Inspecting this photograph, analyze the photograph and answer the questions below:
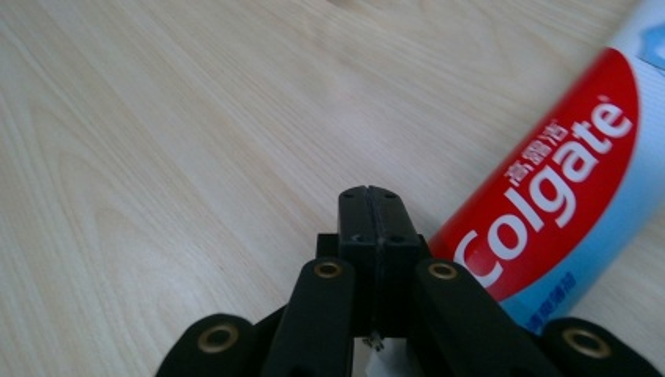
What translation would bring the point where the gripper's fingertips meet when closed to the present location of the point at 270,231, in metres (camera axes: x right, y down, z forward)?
(-0.033, 0.010, 0.021)

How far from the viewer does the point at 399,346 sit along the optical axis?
87mm

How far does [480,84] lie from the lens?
14.5 cm

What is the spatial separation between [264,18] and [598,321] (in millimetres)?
193

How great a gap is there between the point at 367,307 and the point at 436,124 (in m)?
0.089

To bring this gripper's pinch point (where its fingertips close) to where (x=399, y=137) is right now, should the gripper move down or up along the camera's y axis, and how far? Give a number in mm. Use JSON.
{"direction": "up", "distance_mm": 27}

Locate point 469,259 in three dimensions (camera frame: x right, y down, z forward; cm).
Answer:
(3.4, 1.8, 8.4)

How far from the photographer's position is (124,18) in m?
0.198

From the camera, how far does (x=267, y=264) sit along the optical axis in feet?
0.421

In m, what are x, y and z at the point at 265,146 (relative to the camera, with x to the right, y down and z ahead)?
(-0.029, -0.018, 0.149)

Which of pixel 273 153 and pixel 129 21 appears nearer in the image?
pixel 273 153

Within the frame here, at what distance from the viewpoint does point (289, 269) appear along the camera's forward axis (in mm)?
126

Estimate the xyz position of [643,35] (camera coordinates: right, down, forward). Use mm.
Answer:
(104, -51, 113)

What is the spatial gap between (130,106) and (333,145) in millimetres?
107

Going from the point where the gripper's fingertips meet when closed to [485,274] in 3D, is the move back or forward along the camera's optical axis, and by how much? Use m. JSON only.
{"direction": "back", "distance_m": 0.031}

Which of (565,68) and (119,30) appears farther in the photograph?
(119,30)

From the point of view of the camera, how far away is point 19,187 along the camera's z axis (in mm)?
161

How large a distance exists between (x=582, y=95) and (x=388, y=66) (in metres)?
0.076

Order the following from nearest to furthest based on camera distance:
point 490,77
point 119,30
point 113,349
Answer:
point 113,349, point 490,77, point 119,30

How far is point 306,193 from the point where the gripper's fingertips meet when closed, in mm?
32

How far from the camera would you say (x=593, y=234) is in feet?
0.325

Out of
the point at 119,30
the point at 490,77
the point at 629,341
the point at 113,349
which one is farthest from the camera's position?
the point at 119,30

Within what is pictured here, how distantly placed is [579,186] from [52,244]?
201 mm

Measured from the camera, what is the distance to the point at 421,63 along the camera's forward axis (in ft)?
0.504

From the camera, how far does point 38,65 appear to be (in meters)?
0.193

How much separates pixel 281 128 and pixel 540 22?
0.412 ft

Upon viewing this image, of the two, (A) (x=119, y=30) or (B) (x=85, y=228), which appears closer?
(B) (x=85, y=228)
